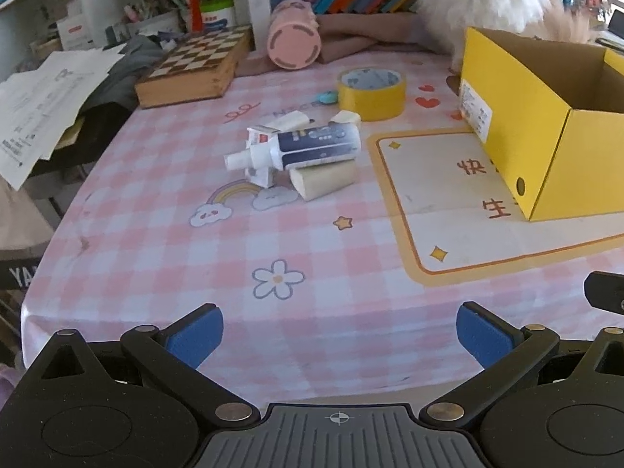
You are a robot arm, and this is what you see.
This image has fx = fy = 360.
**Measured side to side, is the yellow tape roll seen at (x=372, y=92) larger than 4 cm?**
Yes.

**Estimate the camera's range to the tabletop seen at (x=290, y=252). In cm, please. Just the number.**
28.7

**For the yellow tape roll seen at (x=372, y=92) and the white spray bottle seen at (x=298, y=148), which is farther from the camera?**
yellow tape roll

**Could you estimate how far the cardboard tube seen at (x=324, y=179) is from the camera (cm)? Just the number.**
32.2

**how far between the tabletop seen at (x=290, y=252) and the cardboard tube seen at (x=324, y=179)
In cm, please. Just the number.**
7.6

